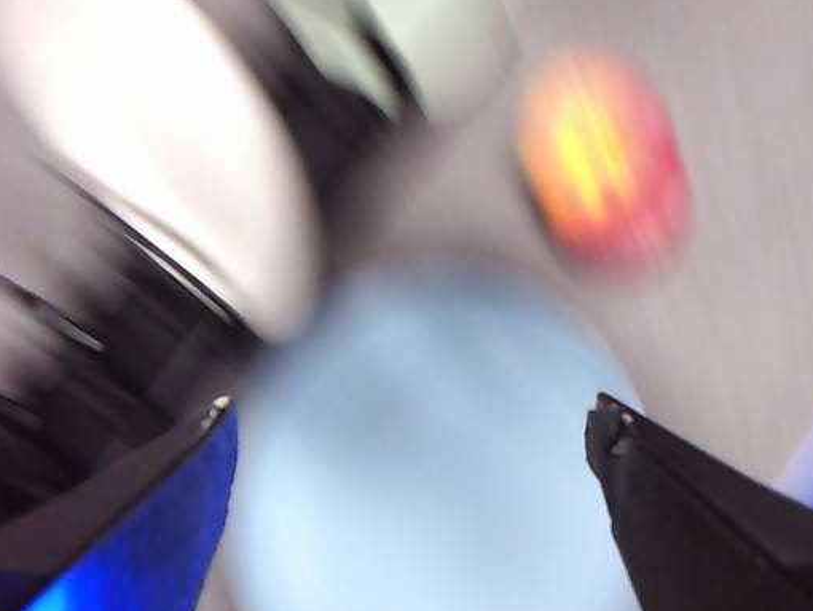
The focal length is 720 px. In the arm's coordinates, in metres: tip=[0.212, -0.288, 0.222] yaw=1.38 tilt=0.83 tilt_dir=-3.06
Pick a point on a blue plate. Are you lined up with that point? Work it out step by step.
Blue plate: at (420, 482)
Where the gripper would land if lowered straight down: (557, 532)
Offset right in the picture ~ -0.063 m
Offset up in the picture ~ 0.024 m
Picture right, in the arm's axes = (cos(yaw), sin(yaw)) = (cos(1.38), sin(1.38)) = (0.190, 0.982)
Picture up, in the arm's axes = (-sin(yaw), cos(yaw)) = (-0.982, 0.190)
Move = offset right * picture right + offset up * picture up = -0.063 * (0.190, 0.982) + 0.024 * (-0.982, 0.190) = (-0.036, -0.057) m
New position = tip + move = (0.212, -0.288) + (-0.036, -0.057) = (0.176, -0.345) m
Distance to move = sqrt((-0.036)**2 + (-0.057)**2) = 0.067 m
Lined up (within 0.02 m)? 0.067 >= 0.02, so no
